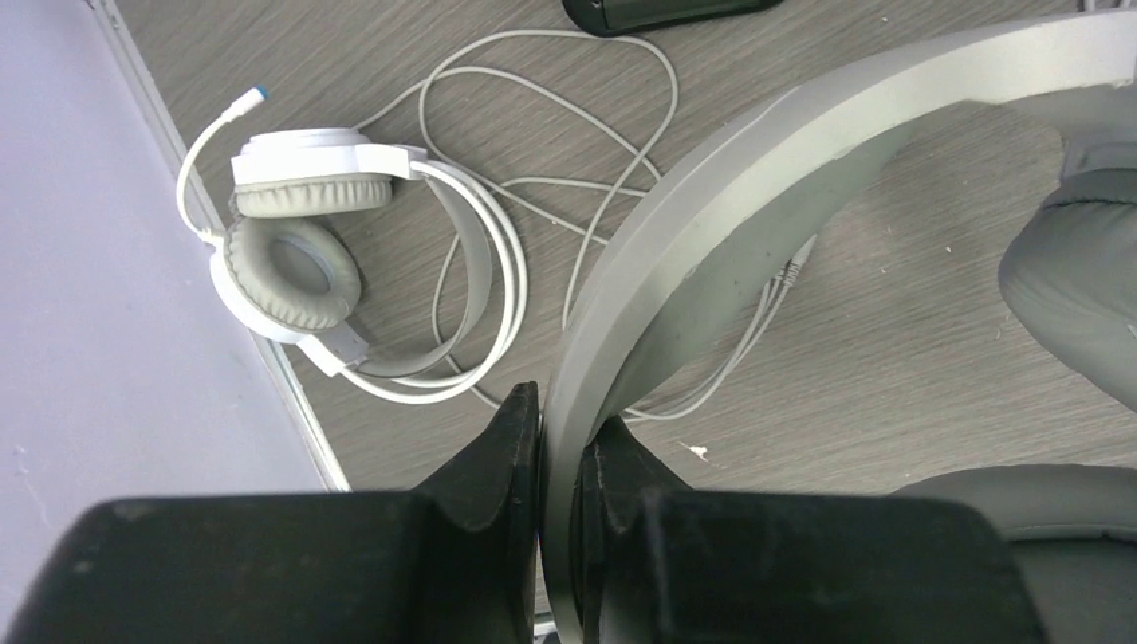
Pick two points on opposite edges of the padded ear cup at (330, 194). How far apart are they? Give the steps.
True size ≈ 9.9 cm
Edges: (236, 204), (390, 189)
Size in pixels = √((390 − 236)² + (204 − 189)²) = 155 px
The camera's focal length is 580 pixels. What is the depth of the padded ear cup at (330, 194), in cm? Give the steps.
Distance = focal length × true size / size in pixels = 580 × 9.9 / 155 = 37.0 cm
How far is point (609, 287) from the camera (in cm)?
10.1
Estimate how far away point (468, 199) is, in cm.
37.8
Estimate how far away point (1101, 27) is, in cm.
7.6
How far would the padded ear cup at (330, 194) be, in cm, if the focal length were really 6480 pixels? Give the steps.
Distance = focal length × true size / size in pixels = 6480 × 9.9 / 155 = 413.9 cm
